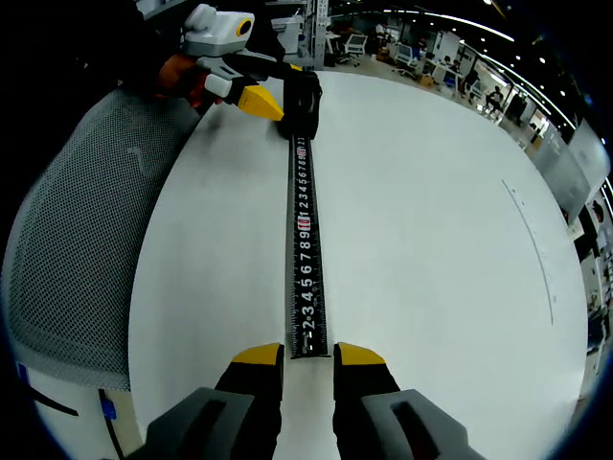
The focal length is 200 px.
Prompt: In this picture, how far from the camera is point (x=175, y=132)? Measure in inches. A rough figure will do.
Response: 10 inches.

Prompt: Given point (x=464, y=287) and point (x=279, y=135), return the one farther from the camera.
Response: Point (x=279, y=135).

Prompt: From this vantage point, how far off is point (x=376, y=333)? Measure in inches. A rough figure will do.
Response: 5 inches.

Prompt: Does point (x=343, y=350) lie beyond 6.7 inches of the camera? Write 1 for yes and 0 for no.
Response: 0

